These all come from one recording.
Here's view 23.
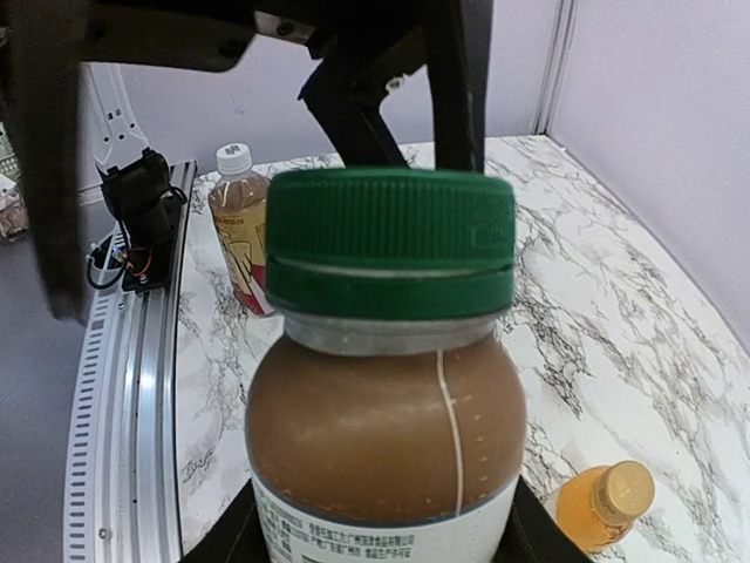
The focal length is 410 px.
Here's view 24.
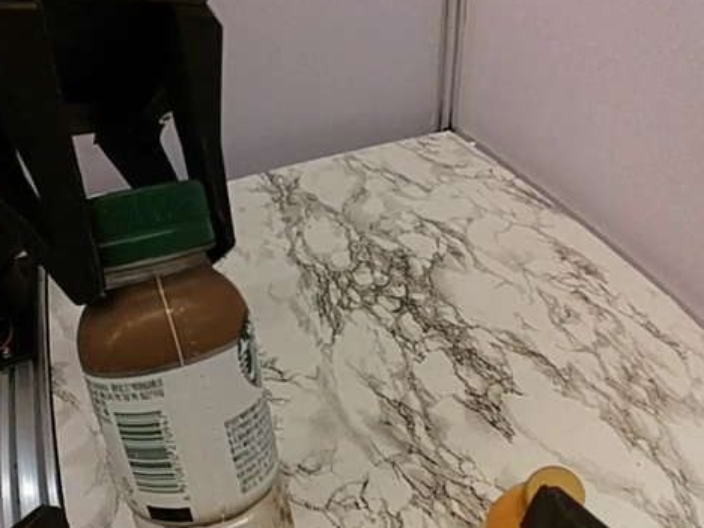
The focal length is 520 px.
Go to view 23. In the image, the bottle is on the right.
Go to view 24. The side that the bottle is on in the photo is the left.
